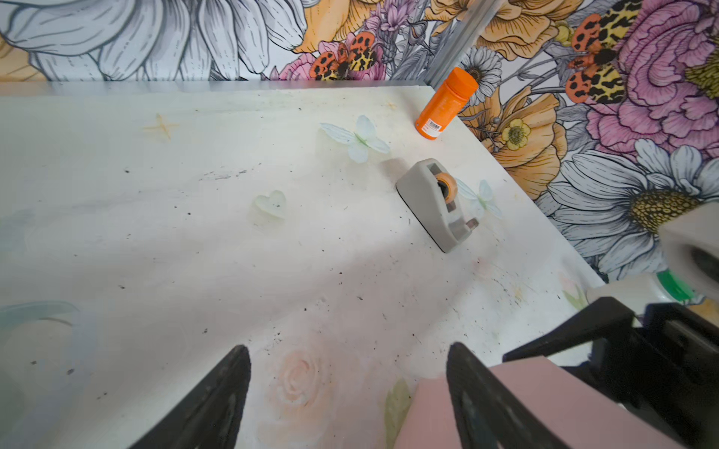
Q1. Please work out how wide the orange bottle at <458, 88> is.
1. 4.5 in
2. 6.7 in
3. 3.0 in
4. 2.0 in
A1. 4

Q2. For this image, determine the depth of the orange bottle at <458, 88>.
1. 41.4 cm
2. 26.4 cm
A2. 1

